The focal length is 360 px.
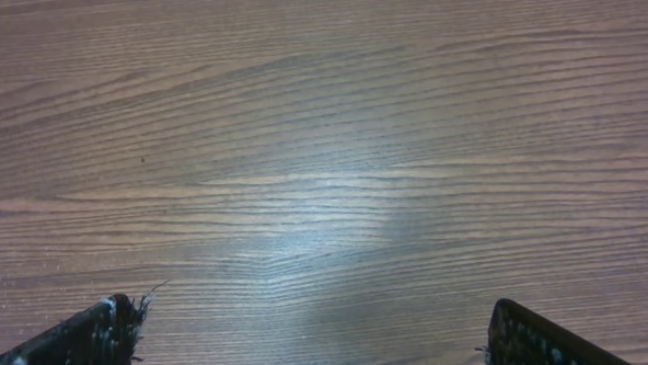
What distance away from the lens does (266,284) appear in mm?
309

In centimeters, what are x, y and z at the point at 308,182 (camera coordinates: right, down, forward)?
(-1.5, 0.0, 32.6)

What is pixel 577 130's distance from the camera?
32.8 cm

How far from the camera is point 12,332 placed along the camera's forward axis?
12.05 inches

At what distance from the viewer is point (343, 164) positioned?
1.077 ft

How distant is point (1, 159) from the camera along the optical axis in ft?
1.112

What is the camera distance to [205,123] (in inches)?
13.41

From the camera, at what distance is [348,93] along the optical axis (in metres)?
0.342

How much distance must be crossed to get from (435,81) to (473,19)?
7.9cm

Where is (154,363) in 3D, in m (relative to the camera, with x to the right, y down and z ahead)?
(-0.145, 0.155, 0.298)

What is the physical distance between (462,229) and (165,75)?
0.319 meters

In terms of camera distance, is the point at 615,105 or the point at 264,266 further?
the point at 615,105

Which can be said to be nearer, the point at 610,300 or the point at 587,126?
the point at 610,300

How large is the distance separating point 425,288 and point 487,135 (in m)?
0.151

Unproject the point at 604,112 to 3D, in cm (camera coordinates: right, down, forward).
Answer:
(26.1, -6.5, 33.1)

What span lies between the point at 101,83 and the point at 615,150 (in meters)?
0.495

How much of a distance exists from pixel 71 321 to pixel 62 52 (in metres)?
0.397

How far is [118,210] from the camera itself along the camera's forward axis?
1.067ft

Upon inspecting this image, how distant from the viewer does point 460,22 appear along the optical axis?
35.4cm

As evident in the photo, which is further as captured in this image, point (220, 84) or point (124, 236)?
point (220, 84)

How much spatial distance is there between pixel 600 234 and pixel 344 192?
0.739 feet
